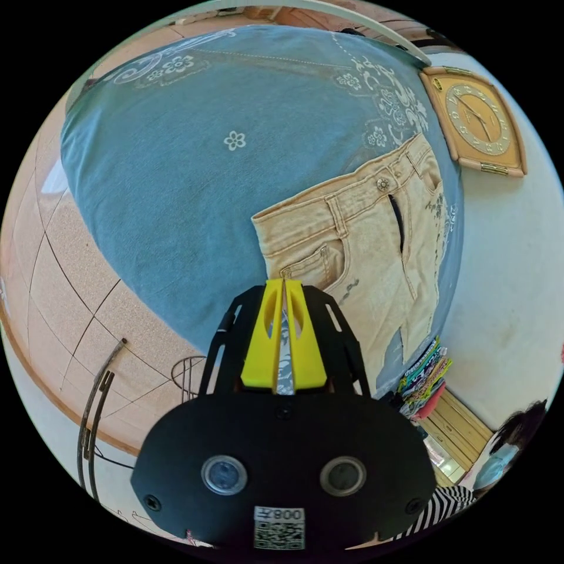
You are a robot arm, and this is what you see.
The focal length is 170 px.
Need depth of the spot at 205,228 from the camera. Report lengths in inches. Around 5.7 inches.
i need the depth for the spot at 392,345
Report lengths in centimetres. Depth: 47.3 centimetres.
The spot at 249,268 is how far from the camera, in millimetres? I'd say 177 millimetres.
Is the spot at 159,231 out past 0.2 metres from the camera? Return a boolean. false
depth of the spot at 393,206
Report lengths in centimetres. The spot at 393,206 sits about 20.9 centimetres away.
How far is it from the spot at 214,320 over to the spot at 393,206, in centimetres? approx 30.7 centimetres
